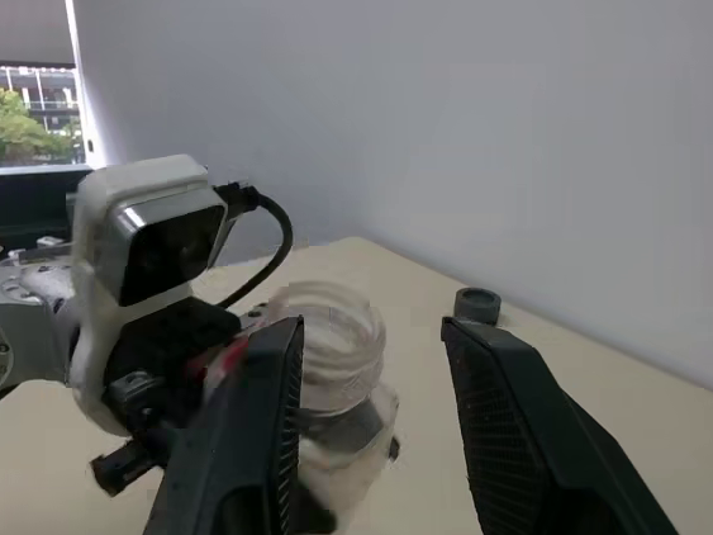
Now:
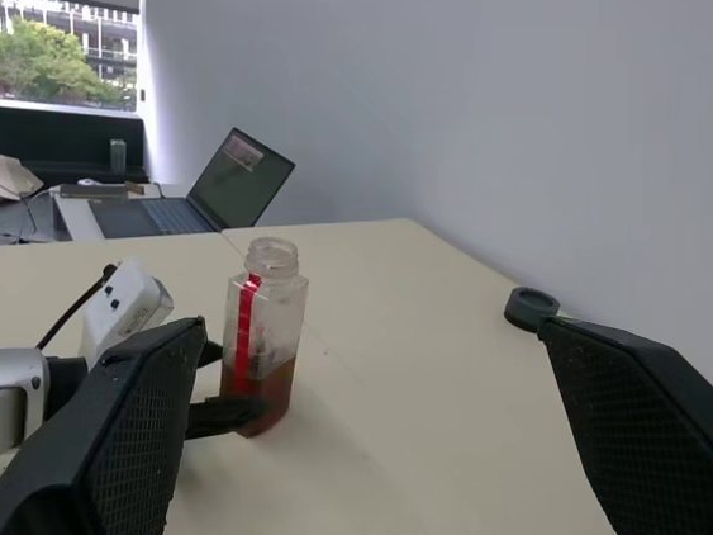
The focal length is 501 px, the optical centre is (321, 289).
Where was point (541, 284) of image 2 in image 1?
[482, 281]
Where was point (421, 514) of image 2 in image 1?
[385, 521]
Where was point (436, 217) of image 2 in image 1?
[383, 231]
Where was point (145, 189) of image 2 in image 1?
hidden
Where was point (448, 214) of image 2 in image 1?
[394, 227]
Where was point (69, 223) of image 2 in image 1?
hidden
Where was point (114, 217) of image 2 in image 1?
hidden
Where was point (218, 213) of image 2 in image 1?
hidden
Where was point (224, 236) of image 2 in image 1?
hidden
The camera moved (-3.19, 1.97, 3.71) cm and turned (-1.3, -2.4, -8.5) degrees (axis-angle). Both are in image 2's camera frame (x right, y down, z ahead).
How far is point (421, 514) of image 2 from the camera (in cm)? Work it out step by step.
Same point in image 1: (385, 521)
Lens distortion: small
Corrected for the turn = (385, 521) rotated by (1.3, 2.4, 8.5) degrees = (372, 517)
Disparity in x = 372 - 421 = -49 px
Pixels from centre = 372 - 321 = 51 px
Depth = (focal length · move right - pixels from centre · move ahead) / disparity = (501 · (-3.19) - 51 · 3.71) / (-49) = (-1598.19 - 189.21) / (-49) = -1787.4 / (-49) = 36.5 cm
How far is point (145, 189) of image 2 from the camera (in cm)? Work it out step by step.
Same point in image 1: hidden, so can't triangulate
Estimated depth ≈ 127.5 cm
